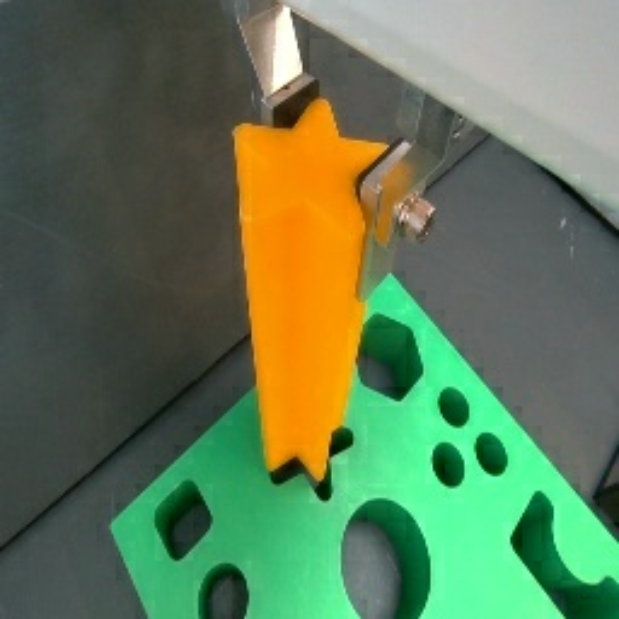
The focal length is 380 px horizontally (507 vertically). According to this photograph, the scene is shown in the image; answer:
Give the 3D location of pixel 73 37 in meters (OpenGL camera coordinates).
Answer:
(-0.135, 0.122, -0.222)

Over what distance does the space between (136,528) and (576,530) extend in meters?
0.267

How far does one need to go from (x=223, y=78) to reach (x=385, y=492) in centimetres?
24.3

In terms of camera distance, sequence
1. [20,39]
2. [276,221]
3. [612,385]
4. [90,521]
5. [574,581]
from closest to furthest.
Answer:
1. [276,221]
2. [20,39]
3. [574,581]
4. [90,521]
5. [612,385]

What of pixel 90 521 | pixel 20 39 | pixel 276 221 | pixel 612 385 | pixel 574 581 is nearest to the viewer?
pixel 276 221

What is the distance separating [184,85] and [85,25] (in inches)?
2.44

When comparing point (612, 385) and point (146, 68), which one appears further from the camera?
point (612, 385)

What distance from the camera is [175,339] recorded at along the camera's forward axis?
283 millimetres

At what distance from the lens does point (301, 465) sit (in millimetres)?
237

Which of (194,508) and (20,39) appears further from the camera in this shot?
(194,508)

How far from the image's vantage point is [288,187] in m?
0.116

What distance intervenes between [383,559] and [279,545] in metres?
0.086

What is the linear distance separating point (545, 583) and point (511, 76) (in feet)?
0.907

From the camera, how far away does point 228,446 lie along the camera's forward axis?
235 mm

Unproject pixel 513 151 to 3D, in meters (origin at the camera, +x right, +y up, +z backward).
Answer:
(0.267, 0.153, -0.474)

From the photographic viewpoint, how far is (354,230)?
109mm

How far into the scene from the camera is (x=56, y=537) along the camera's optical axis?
9.80 inches

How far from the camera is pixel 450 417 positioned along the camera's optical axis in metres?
0.282

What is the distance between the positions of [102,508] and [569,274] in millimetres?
461

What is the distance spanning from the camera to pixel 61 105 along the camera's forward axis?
22.4 centimetres

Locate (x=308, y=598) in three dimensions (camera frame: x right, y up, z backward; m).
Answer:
(0.003, -0.118, -0.206)

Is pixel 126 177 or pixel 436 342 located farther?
pixel 436 342

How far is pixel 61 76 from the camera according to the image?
22.2cm
